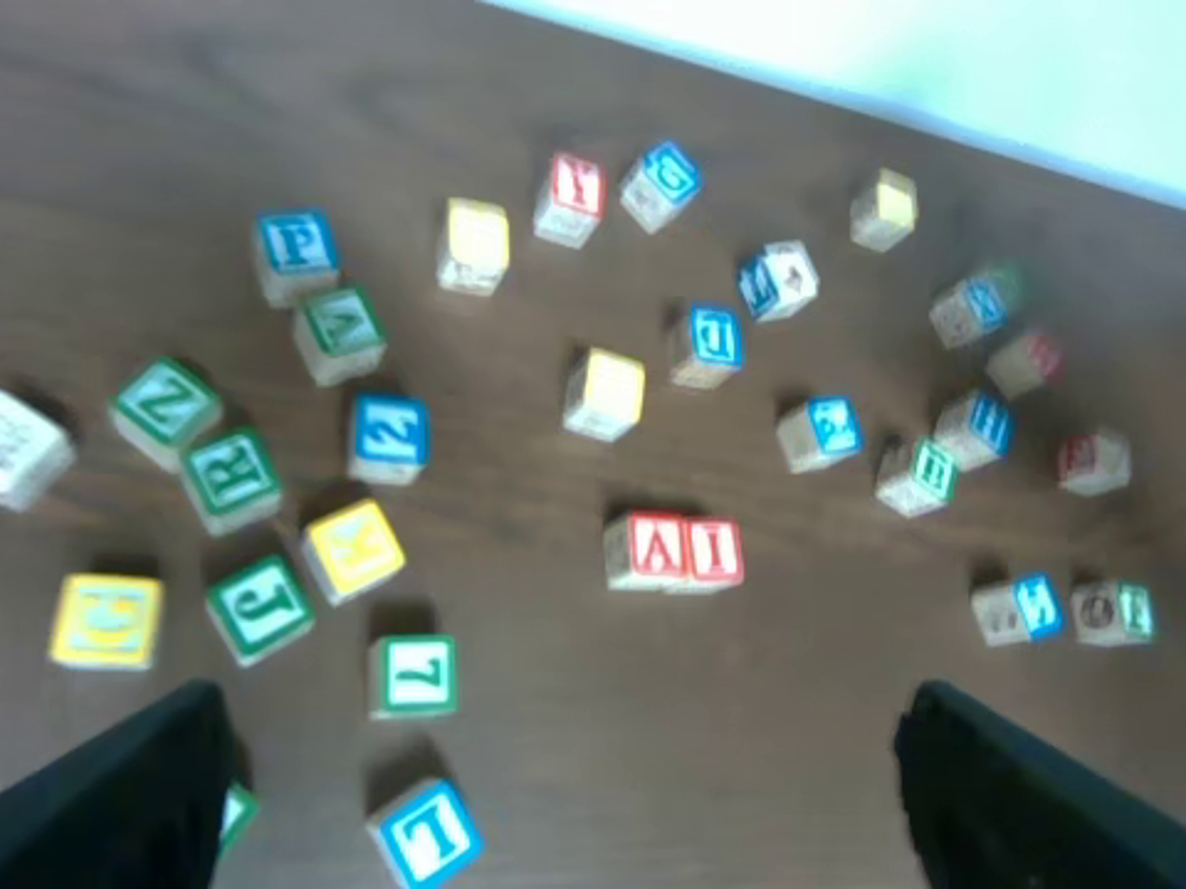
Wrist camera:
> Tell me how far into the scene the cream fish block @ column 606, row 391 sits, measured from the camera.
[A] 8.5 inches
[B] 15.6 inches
[B]
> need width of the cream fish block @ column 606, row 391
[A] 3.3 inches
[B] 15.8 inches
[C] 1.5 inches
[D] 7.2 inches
[C]
